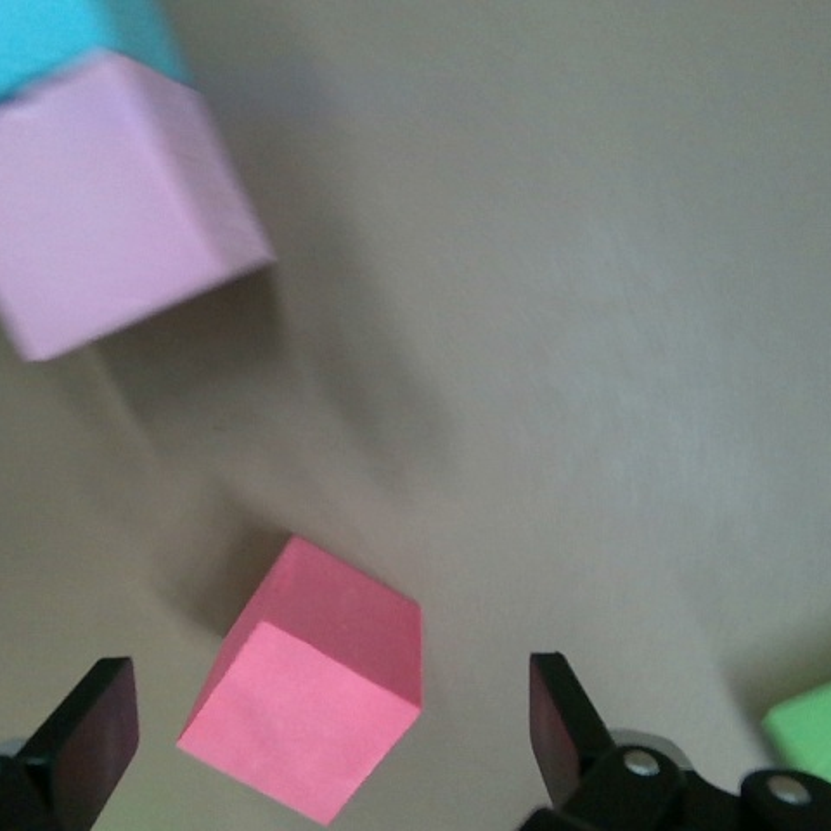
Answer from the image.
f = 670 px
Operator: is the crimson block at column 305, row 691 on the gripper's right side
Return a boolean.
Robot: False
